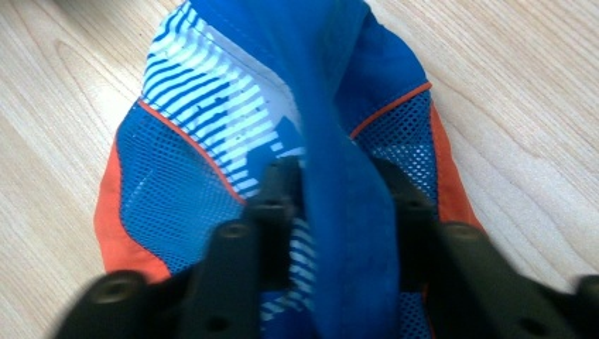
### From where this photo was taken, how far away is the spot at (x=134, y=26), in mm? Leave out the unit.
158

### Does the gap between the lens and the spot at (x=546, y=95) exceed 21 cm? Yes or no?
no

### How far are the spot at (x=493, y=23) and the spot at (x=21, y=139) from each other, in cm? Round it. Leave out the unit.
24

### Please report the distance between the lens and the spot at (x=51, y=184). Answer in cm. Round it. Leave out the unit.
16

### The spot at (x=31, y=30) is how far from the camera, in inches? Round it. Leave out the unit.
6

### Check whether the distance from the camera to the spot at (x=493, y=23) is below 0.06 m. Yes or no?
no

